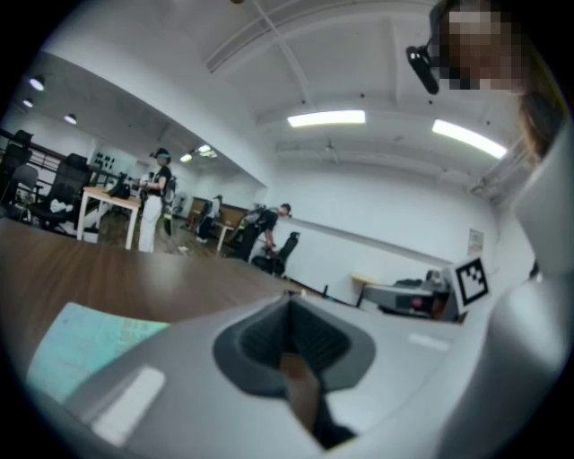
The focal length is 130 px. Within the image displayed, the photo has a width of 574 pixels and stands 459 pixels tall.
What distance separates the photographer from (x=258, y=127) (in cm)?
271.1

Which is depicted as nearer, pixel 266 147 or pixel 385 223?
pixel 385 223

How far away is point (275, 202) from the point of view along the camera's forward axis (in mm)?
3663

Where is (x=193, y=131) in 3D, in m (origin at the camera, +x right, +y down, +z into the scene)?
(-1.659, -1.723, 1.765)

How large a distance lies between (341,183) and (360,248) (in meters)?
1.517

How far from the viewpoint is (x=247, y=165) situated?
296.8cm

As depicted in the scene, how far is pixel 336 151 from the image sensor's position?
2.584 meters

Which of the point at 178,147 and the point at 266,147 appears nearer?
the point at 266,147

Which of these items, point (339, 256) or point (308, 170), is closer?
point (339, 256)

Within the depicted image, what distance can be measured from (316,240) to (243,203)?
270.8cm

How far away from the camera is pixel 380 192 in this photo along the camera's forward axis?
2.475m

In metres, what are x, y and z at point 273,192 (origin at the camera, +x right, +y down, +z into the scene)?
(-0.435, -1.071, 3.764)

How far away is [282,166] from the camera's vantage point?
376.4cm

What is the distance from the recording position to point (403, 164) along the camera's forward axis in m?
2.161

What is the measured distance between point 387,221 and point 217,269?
9.583 feet

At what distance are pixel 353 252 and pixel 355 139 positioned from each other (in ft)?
7.787

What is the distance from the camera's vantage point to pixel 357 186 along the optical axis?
2726 millimetres

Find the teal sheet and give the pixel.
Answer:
[80,344]
